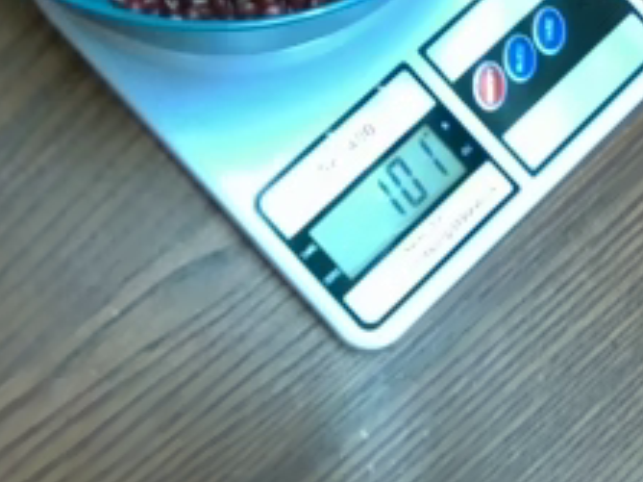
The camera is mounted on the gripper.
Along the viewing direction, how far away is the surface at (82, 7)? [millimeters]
212mm
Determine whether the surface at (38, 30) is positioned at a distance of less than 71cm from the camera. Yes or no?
yes
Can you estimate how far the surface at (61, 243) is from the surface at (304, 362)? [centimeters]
8.7cm
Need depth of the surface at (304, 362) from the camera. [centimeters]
30.3cm
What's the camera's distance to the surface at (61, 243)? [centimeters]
30.6cm
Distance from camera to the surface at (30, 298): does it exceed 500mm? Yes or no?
no
